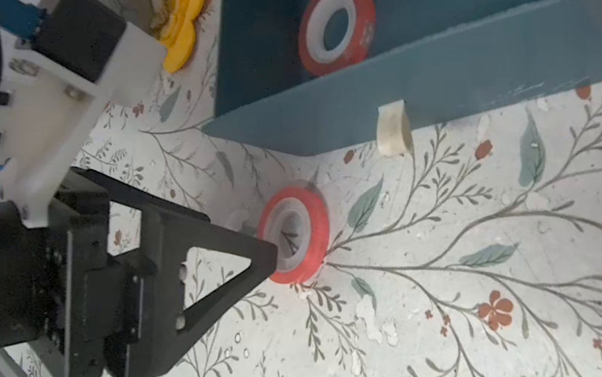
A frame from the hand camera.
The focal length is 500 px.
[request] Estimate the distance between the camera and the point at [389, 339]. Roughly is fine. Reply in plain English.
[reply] Somewhere near 0.24 m.
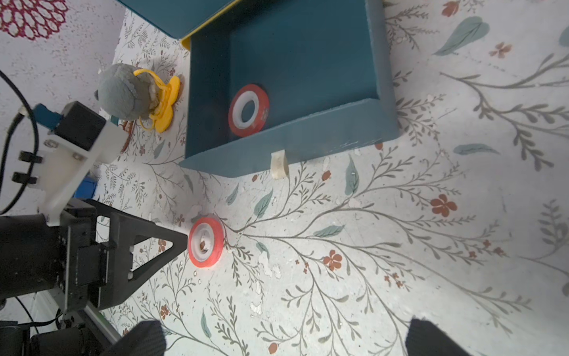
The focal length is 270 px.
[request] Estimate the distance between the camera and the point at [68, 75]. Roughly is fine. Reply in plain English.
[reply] Somewhere near 0.62 m.
